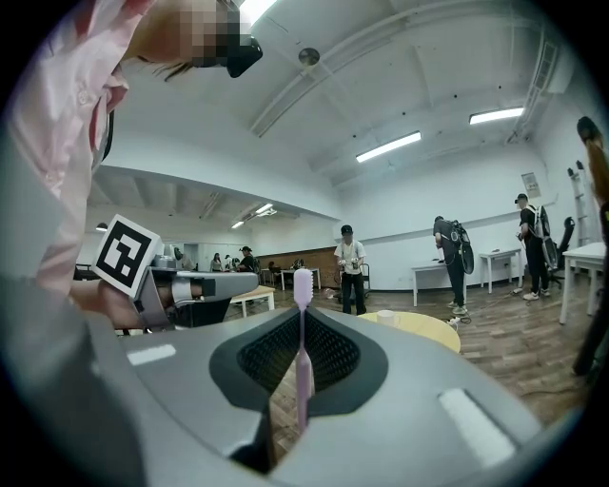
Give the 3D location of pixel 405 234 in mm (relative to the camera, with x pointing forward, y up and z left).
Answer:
(2891, 125, -2302)

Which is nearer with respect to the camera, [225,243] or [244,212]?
[244,212]

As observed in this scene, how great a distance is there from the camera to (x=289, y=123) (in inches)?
79.18

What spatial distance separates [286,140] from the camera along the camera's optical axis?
2.393m

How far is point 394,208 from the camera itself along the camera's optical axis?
3027 millimetres

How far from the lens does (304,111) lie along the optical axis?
180.5 cm

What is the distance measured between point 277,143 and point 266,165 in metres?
0.665

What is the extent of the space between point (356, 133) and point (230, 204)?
4.567 m

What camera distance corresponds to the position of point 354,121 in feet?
6.397

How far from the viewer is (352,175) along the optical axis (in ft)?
10.922

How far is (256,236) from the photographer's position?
7.049 m

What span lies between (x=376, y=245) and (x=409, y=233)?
84.4 centimetres

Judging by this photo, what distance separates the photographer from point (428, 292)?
2434 millimetres

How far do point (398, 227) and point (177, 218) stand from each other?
7.942 metres

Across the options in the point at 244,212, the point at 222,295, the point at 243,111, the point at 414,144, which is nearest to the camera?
the point at 222,295

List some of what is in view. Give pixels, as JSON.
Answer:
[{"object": "pink toothbrush", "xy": [301, 366]}]

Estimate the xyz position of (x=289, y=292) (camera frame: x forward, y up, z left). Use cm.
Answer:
(413.6, -157.4, 45.7)

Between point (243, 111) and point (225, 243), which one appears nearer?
point (243, 111)
